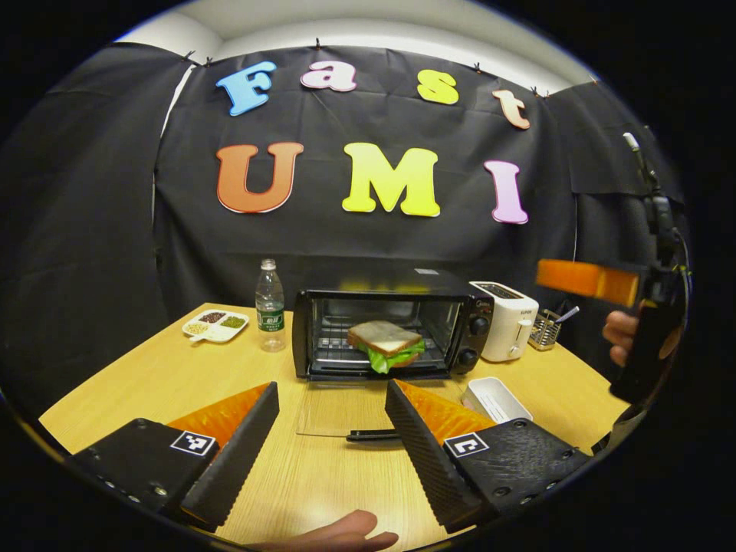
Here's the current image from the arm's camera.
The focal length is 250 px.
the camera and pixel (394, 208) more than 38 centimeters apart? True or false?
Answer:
True.
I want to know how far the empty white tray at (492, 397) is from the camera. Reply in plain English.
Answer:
The empty white tray at (492, 397) has a depth from the camera of 34.0 centimeters.
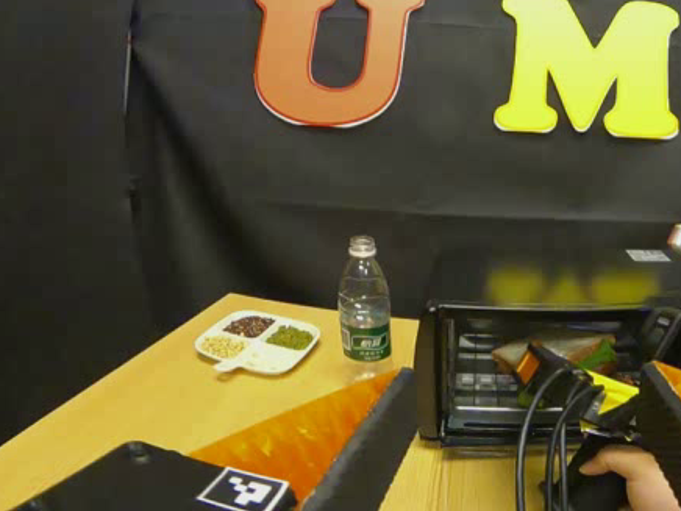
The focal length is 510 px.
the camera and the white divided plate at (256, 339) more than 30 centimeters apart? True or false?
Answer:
True.
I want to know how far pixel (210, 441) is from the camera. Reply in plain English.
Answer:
Pixel (210, 441) has a depth from the camera of 50.5 centimeters.
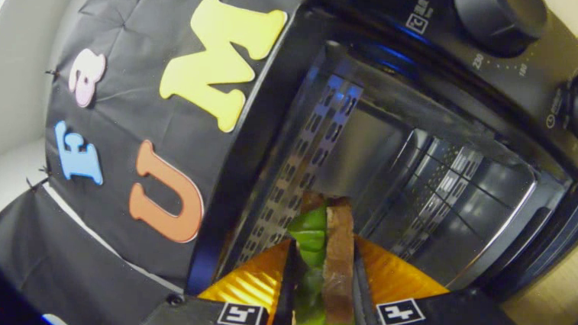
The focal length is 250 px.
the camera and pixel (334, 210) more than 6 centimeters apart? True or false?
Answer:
True.
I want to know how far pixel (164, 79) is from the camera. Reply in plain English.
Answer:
Pixel (164, 79) has a depth from the camera of 59.1 centimeters.
